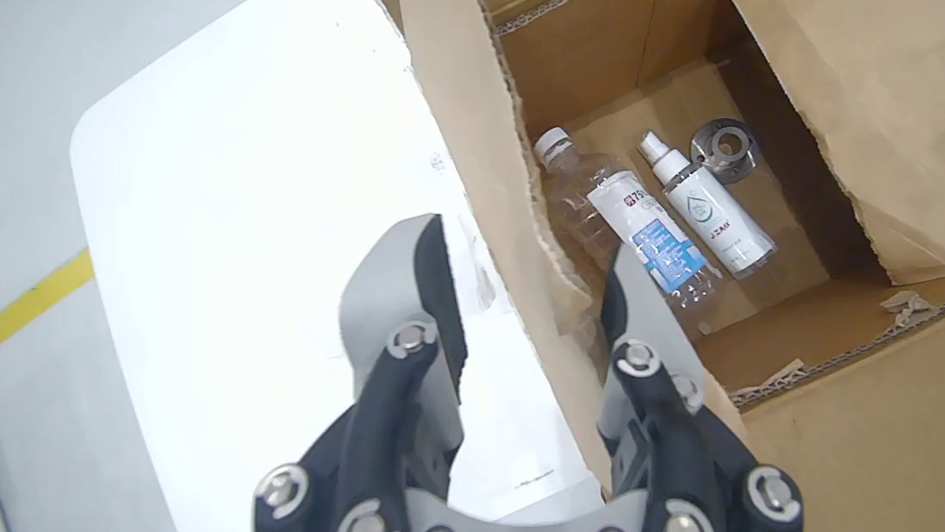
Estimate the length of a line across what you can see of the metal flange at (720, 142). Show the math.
True span ≈ 5.8 cm
Endpoints: (700, 127), (754, 169)
Span in the image = √((754 − 700)² + (169 − 127)²) = 68 px
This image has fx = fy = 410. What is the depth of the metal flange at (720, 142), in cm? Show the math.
Distance = focal length × true span ÷ span in the image = 410 × 5.8 ÷ 68 = 35.0 cm
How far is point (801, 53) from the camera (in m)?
0.242
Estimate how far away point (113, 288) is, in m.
0.418
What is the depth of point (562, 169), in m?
0.323
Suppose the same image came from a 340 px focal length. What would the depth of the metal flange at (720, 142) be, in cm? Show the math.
Distance = focal length × true span ÷ span in the image = 340 × 5.8 ÷ 68 = 29.0 cm
